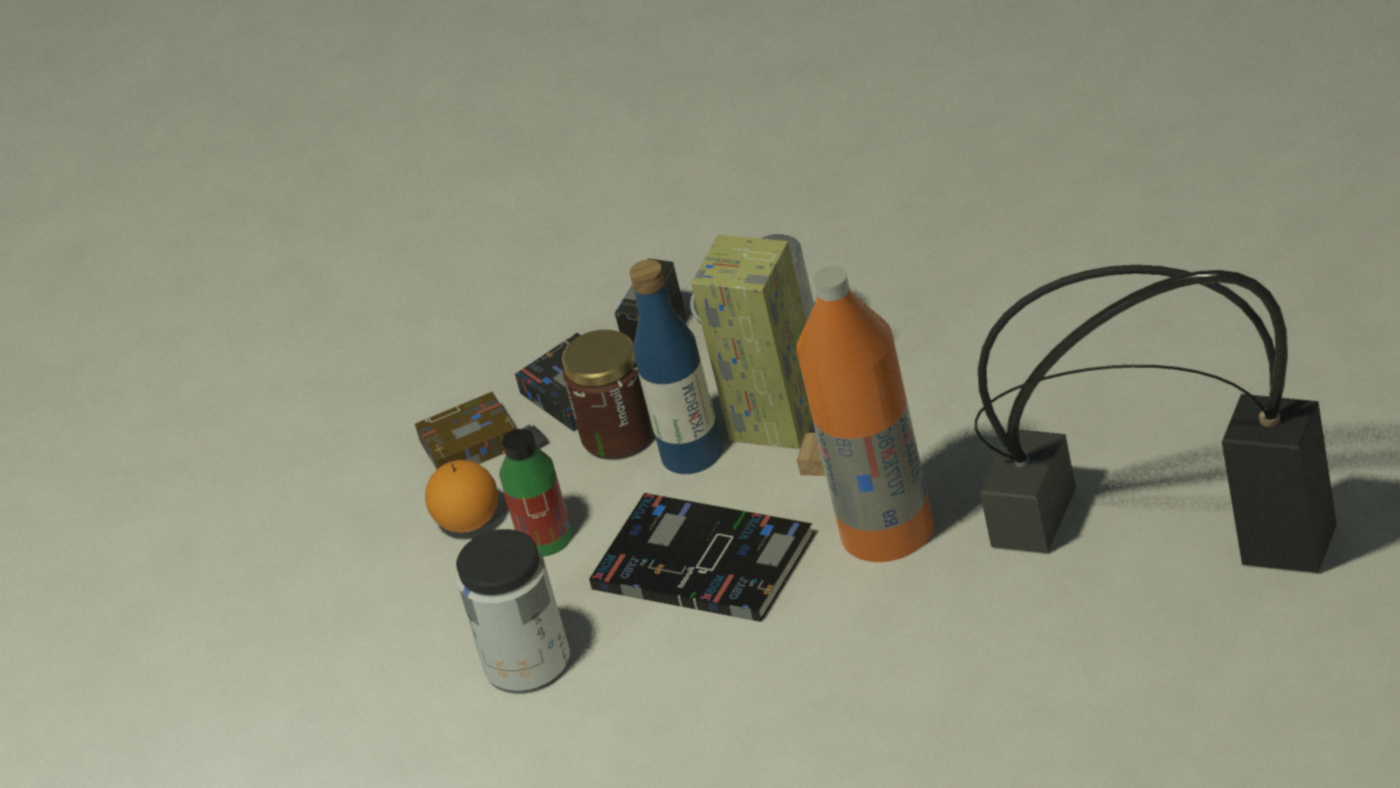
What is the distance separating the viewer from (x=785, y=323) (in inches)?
193.81

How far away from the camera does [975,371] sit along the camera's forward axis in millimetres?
5027

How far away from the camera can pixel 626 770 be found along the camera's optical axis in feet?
15.44

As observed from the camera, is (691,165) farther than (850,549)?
Yes

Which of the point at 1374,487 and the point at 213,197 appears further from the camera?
the point at 213,197

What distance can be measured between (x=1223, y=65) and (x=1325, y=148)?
181 millimetres

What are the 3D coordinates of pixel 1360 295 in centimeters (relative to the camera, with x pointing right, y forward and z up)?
(63.0, 500.4, 9.4)

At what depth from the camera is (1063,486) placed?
4838 millimetres

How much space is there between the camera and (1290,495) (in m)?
4.67

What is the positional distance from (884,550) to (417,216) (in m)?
0.78

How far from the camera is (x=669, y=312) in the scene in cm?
489.0

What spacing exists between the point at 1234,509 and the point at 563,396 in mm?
718

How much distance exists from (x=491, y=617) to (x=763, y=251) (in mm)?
446

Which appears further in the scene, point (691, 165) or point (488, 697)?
point (691, 165)

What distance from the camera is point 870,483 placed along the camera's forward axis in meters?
4.79

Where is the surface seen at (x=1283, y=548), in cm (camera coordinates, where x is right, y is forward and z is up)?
(52.5, 472.1, -13.9)

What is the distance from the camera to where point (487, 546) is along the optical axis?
4.76m
